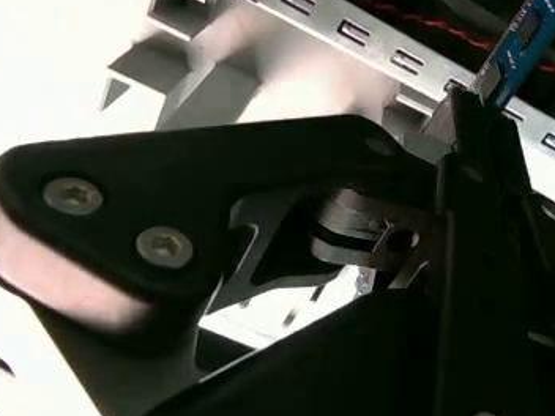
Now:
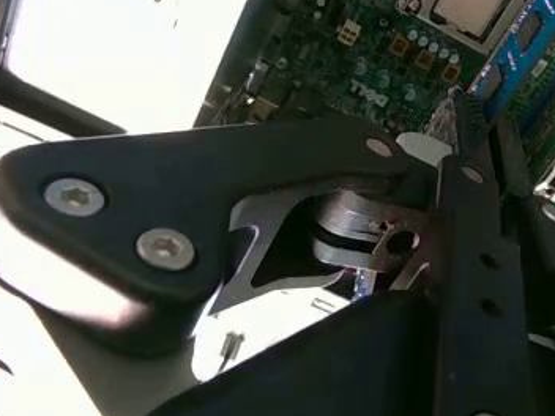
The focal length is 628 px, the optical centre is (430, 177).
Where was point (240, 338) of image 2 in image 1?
hidden
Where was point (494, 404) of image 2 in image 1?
on the gripper
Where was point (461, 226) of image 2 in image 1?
on the gripper
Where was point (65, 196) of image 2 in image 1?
on the gripper
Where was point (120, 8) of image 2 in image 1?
out of view
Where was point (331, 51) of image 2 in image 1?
out of view
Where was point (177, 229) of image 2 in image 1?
on the gripper
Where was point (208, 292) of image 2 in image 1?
on the gripper
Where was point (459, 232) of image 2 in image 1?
on the gripper
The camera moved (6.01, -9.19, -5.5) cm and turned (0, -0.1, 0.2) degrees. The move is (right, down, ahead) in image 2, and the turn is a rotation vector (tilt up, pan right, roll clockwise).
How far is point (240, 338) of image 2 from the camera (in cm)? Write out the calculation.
Match in image 1: hidden, so can't triangulate
Estimated depth ≈ 52.7 cm
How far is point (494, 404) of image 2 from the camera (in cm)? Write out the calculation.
Match in image 1: it moves with the camera, so can't triangulate
Estimated depth ≈ 7.1 cm
